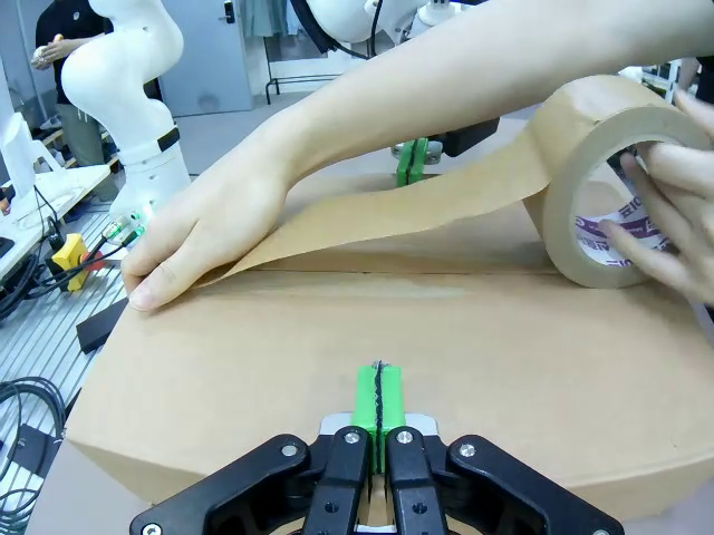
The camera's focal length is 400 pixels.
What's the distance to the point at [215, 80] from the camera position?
Looks like 343.2 cm.
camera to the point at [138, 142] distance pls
That's 56.5 cm.
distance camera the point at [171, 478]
Its depth is about 14.2 cm.
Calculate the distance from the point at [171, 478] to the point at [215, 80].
I get 405.7 cm.
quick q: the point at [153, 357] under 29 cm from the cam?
yes
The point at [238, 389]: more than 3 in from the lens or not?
yes
